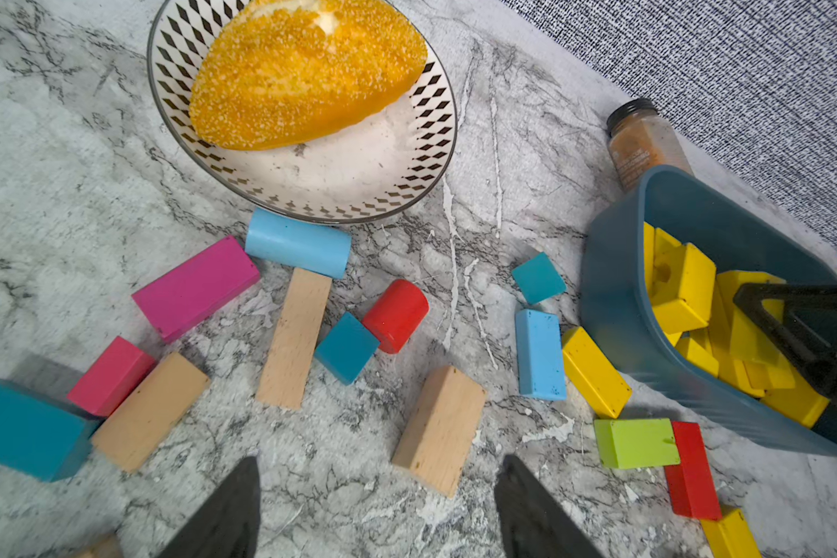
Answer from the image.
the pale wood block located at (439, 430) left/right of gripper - Right
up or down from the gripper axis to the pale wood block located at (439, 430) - Down
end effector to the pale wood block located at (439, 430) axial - 8.0 cm
